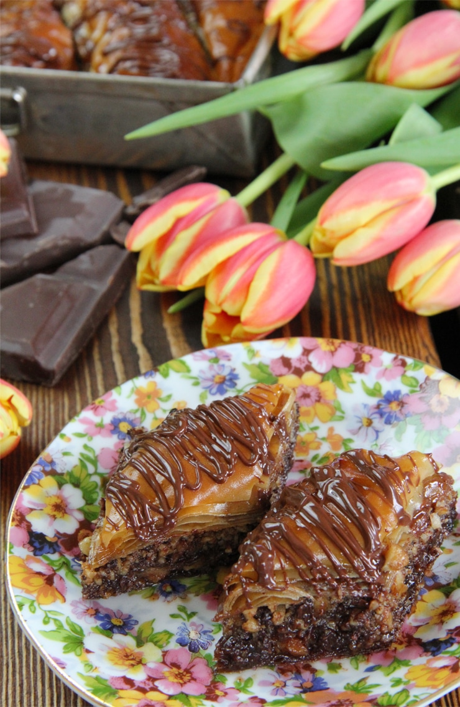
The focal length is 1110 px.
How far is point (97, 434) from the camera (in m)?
0.41
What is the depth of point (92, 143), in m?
0.55
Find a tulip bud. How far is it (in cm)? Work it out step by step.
Location: (373, 213)
Edge pixels: (312, 251), (429, 178)
Apparent span = √((429 - 312)² + (251 - 178)²) = 138 px
True span ≈ 5.3 cm
Depth = focal length × true span / apparent span = 1110 × 5.3 / 138 = 42.6 cm
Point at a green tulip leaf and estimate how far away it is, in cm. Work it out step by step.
Location: (258, 94)
Edge pixels: (124, 136), (370, 56)
Apparent span = √((370 - 124)² + (136 - 56)²) = 259 px
True span ≈ 11.0 cm
Depth = focal length × true span / apparent span = 1110 × 11.0 / 259 = 47.1 cm
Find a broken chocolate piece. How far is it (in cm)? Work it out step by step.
Location: (164, 188)
Edge pixels: (124, 213), (205, 167)
Apparent span = √((205 - 124)² + (213 - 167)²) = 93 px
True span ≈ 4.4 cm
Depth = focal length × true span / apparent span = 1110 × 4.4 / 93 = 52.5 cm
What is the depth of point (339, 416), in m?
0.42
